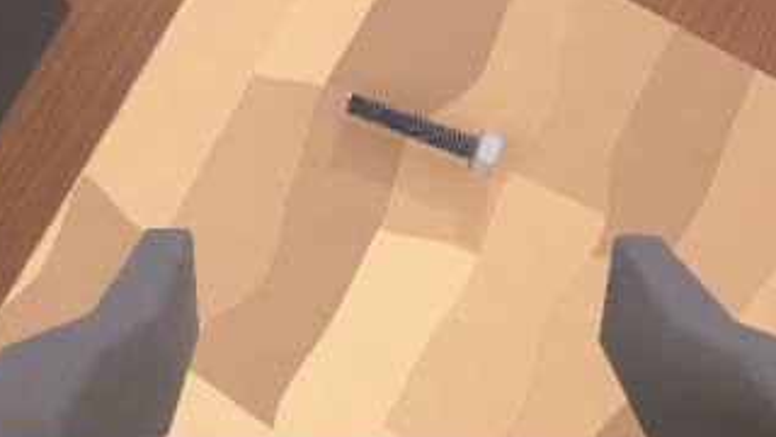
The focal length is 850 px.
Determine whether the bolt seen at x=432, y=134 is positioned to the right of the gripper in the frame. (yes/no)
Yes.

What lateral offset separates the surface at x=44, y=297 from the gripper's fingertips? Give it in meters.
Left: 0.14 m.

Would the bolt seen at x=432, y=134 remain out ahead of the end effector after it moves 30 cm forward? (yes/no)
No.

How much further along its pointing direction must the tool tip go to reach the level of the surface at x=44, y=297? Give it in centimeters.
Roughly 18 cm.

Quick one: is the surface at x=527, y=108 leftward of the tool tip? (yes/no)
No.

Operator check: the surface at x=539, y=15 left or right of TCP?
Right.

